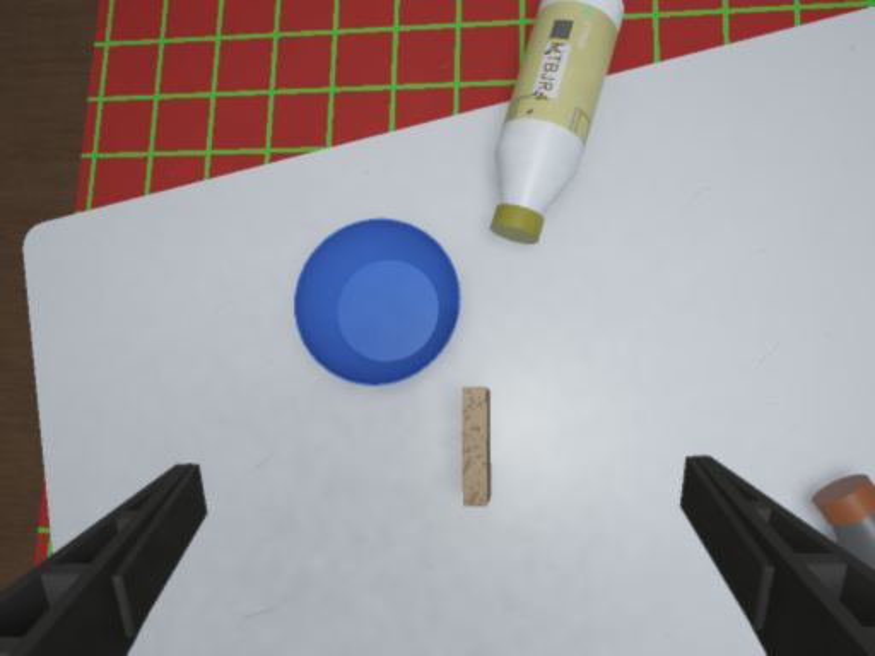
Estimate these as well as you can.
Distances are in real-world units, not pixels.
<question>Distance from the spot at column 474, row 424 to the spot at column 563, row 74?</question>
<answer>20.2 cm</answer>
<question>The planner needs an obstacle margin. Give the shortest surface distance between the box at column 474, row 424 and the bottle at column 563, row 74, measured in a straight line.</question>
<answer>9.1 cm</answer>
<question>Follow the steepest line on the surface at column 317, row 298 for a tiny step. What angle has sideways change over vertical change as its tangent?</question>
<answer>29 deg</answer>
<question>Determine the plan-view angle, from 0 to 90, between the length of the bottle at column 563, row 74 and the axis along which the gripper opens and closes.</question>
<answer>72 deg</answer>
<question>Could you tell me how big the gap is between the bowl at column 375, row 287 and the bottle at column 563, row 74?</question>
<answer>3.2 cm</answer>
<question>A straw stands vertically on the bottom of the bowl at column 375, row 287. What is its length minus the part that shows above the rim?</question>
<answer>3.2 cm</answer>
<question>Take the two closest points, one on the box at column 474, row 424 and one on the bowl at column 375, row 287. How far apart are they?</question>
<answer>2.2 cm</answer>
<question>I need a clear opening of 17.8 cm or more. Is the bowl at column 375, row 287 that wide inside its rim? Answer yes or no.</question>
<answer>No</answer>
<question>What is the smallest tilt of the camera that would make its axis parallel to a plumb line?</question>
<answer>11 deg</answer>
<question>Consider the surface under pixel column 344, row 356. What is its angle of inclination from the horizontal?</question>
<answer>57 deg</answer>
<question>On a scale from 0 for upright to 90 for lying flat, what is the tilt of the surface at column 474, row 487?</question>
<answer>90 deg</answer>
